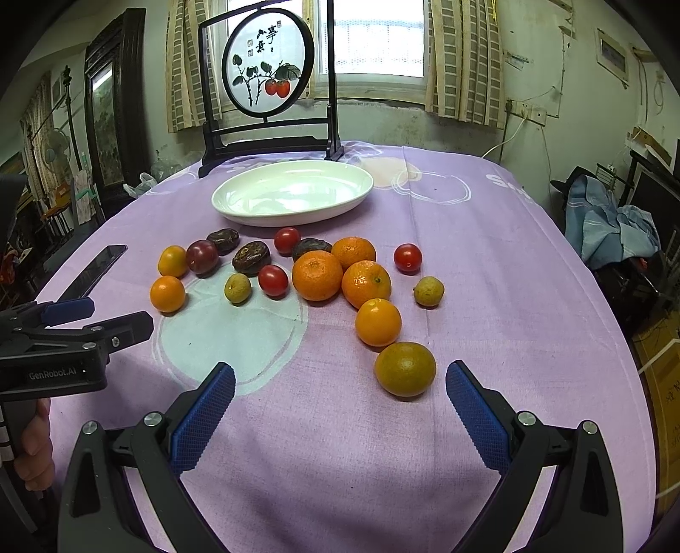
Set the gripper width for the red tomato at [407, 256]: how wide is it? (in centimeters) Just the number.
2.9
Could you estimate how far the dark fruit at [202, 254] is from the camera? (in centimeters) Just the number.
25.7
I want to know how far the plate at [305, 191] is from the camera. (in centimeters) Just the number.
42.0
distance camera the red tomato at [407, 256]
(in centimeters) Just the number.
25.6
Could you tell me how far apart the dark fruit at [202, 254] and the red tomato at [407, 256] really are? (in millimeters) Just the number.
219
